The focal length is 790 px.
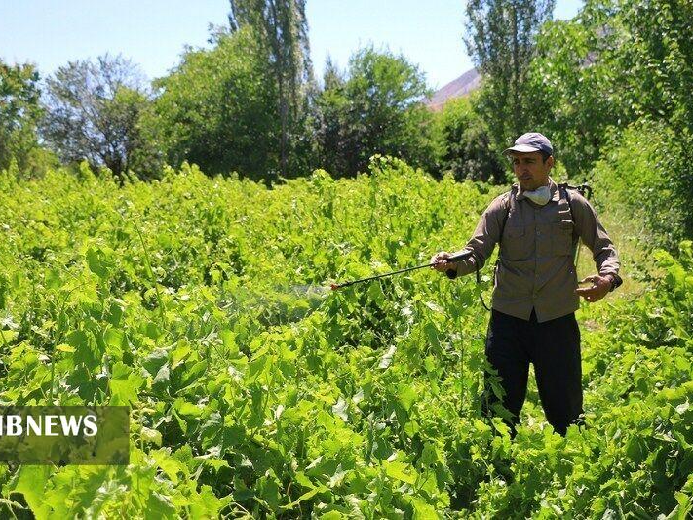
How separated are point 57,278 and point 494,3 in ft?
70.8

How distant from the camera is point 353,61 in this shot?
32605mm

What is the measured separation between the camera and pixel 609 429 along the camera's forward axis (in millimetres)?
2882

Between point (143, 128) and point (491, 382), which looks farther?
point (143, 128)

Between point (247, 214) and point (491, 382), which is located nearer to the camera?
point (491, 382)

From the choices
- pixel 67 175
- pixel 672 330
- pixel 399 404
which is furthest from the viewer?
pixel 67 175

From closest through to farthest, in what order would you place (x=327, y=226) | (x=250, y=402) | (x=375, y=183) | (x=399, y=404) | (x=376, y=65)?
(x=250, y=402) < (x=399, y=404) < (x=327, y=226) < (x=375, y=183) < (x=376, y=65)

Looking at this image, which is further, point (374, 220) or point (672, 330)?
point (374, 220)

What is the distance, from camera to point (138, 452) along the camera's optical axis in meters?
1.95

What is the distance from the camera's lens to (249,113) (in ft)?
101

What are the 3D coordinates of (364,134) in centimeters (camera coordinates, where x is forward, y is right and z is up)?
(3150, 70, 503)

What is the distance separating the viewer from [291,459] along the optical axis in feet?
7.99

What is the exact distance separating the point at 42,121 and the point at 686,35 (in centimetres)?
2926

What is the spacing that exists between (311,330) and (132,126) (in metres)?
30.8

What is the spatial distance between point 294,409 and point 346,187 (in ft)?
26.2

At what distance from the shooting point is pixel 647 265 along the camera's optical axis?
908cm

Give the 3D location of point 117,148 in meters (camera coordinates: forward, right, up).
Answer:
(33.13, -9.70, 4.71)

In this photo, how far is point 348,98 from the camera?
31.9 metres

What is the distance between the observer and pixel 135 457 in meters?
1.92

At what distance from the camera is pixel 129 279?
5.13 metres

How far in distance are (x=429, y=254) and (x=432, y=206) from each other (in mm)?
2377

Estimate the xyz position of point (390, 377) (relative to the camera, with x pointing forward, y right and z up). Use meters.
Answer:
(3.21, 0.18, -0.48)

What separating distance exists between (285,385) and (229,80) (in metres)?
29.6
